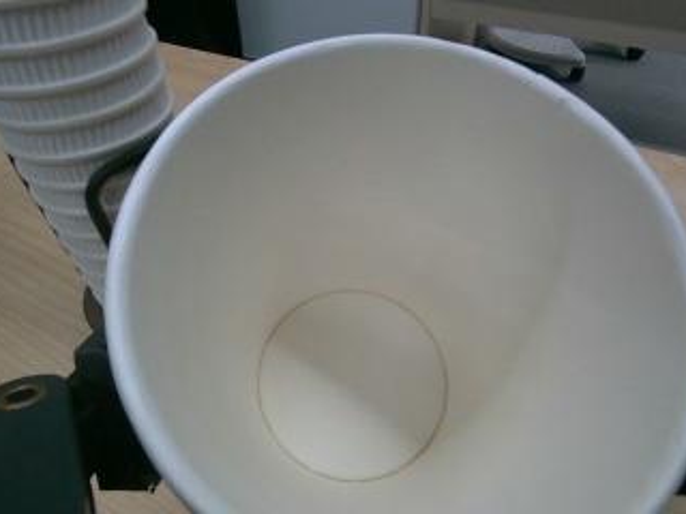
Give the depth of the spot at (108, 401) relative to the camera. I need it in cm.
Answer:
approx. 6.3 cm
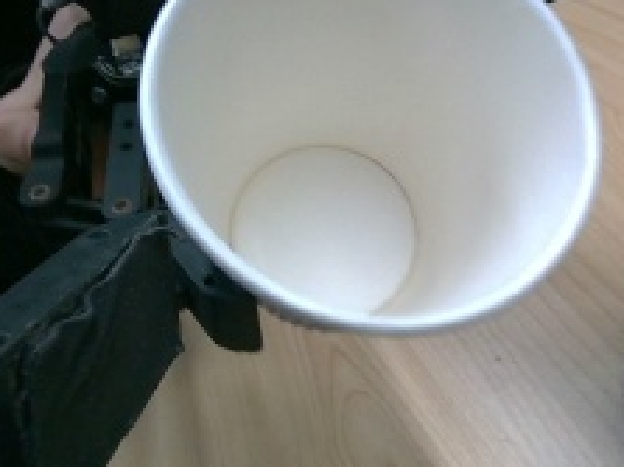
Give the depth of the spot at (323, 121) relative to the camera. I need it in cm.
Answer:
approx. 16.0 cm
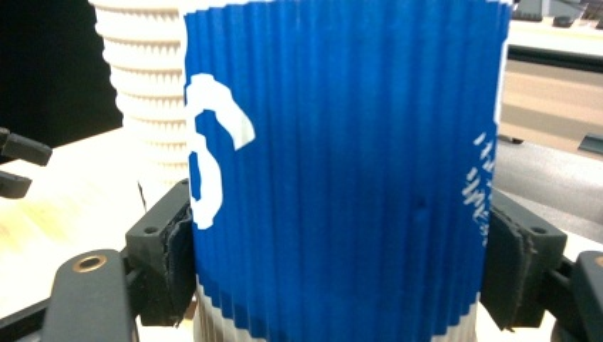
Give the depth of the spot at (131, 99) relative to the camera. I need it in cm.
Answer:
approx. 18.0 cm
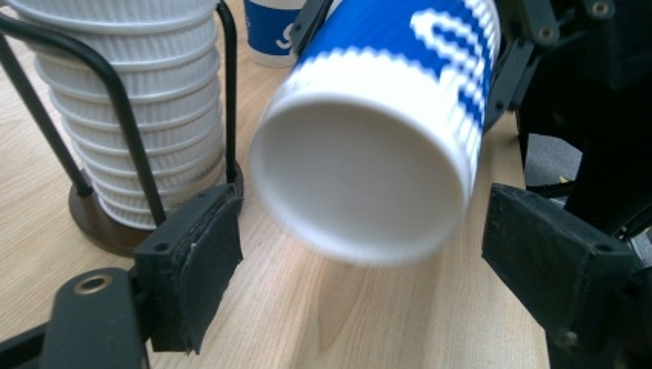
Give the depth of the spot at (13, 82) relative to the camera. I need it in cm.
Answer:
approx. 15.4 cm
